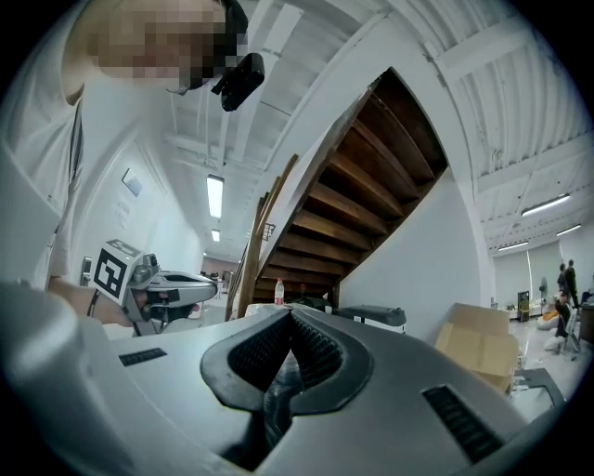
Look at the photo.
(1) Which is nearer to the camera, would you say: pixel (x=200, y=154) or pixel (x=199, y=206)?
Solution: Pixel (x=200, y=154)
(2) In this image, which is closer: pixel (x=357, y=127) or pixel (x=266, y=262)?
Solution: Pixel (x=357, y=127)
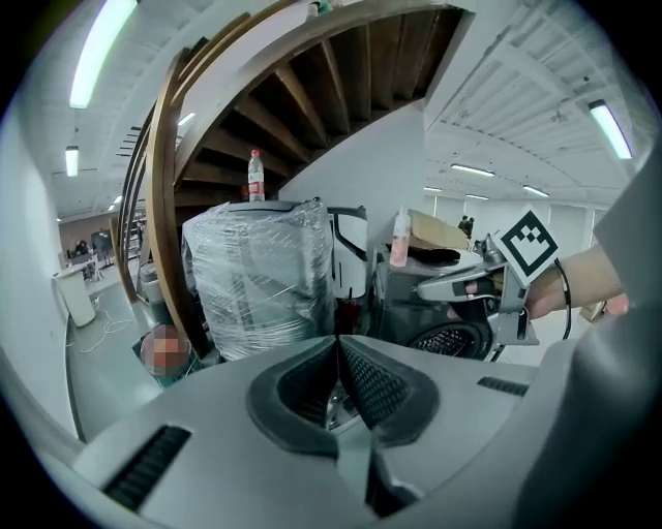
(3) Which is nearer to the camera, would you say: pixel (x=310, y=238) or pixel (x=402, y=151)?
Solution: Pixel (x=310, y=238)
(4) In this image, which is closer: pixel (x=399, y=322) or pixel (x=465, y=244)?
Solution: Pixel (x=399, y=322)
